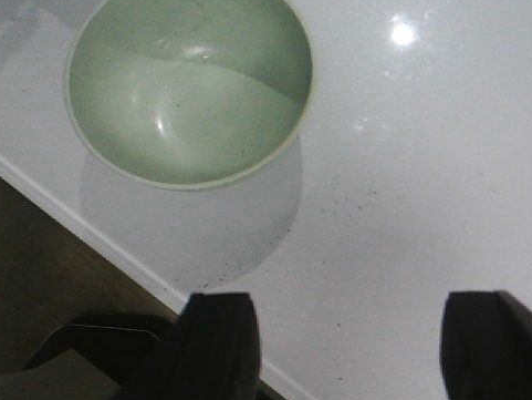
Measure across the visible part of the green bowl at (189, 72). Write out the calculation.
True size ≈ 12.5 cm
Opposite edges: (74, 44), (304, 108)
Size in the image = √((304 − 74)² + (108 − 44)²) = 239 px
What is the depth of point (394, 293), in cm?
32.0
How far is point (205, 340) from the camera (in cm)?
9.4
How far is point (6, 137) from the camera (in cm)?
34.4
